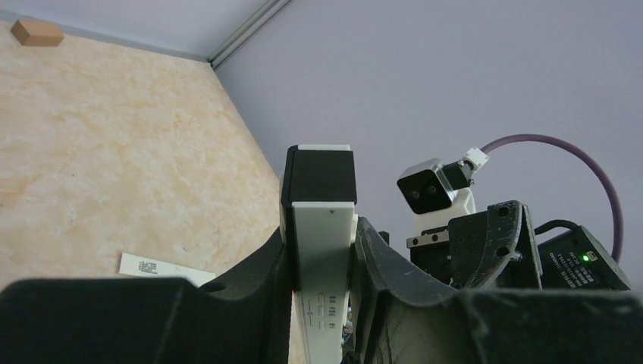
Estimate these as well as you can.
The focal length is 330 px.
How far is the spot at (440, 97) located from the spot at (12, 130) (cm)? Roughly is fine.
about 75 cm
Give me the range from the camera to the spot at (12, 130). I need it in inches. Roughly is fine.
about 16 in
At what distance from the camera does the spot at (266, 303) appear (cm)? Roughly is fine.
about 8 cm
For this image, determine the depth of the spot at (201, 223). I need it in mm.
about 570 mm
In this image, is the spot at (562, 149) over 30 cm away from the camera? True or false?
true
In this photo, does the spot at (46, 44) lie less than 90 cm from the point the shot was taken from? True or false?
true
